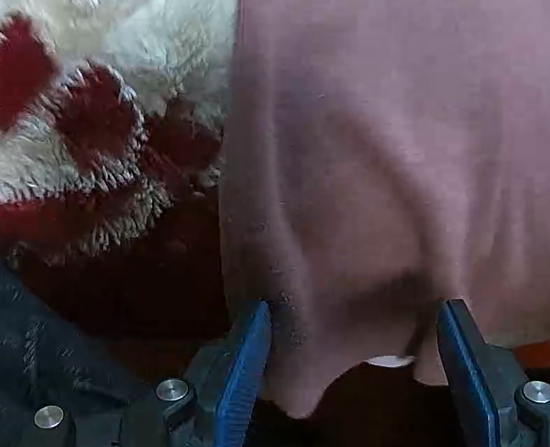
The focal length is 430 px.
Prompt: From this vantage point, how far off is the spot at (298, 252)? Report lengths in m.
Response: 0.128 m

Prompt: How far from the camera would you say the spot at (71, 103) is? Report lengths in m.
Response: 0.101 m

Prompt: Compute the depth of the spot at (78, 422) in camera coordinates. Report lengths in m.
Response: 0.074 m

Prompt: From this vantage point, how far off is the spot at (88, 183)? Report lengths in m.
Response: 0.109 m

